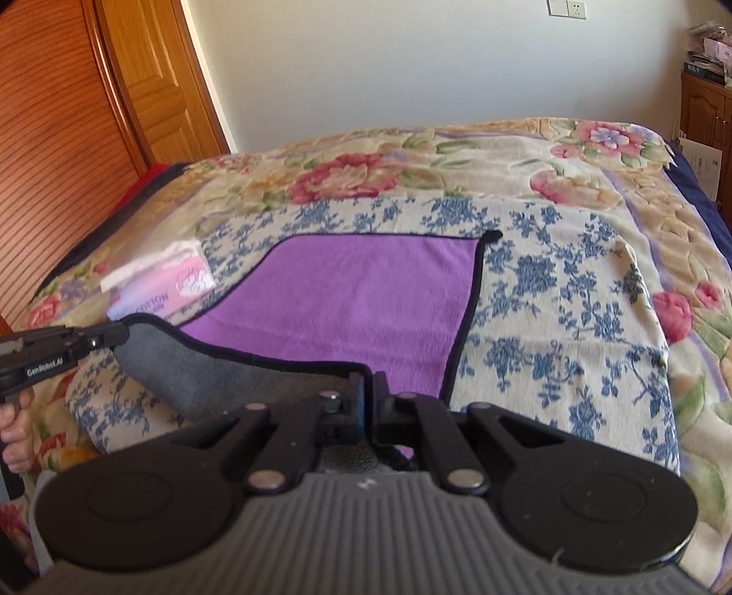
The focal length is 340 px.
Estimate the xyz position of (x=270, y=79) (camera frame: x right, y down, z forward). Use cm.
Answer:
(-53.8, -121.0, 152.4)

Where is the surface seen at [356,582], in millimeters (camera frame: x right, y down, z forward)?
(-2, 38, 33)

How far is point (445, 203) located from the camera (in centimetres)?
45.9

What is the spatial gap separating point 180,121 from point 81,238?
1138 millimetres

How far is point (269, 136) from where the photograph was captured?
5.898ft

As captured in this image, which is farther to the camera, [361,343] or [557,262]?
[557,262]

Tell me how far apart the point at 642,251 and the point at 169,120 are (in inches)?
78.77

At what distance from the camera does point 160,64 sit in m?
1.235

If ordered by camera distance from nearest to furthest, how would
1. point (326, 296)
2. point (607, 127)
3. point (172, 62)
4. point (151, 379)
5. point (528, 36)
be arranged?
point (151, 379)
point (326, 296)
point (607, 127)
point (528, 36)
point (172, 62)

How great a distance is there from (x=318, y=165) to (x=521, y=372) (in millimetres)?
709

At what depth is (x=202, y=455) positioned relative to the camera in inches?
2.36

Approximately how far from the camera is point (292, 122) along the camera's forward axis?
1.697m

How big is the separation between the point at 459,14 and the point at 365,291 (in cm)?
147.0

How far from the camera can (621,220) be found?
1.255ft

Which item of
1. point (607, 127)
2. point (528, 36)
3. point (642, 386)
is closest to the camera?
point (642, 386)

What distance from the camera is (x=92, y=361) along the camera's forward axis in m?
0.366

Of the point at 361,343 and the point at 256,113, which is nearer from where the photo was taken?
the point at 361,343

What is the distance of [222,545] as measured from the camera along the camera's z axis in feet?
0.123

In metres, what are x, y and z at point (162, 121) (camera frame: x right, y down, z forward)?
(-1.086, -0.941, 1.367)

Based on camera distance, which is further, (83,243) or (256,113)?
(256,113)

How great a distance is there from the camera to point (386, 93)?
1.436 m

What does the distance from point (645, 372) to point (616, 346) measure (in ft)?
0.123

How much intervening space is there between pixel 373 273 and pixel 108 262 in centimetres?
67.1
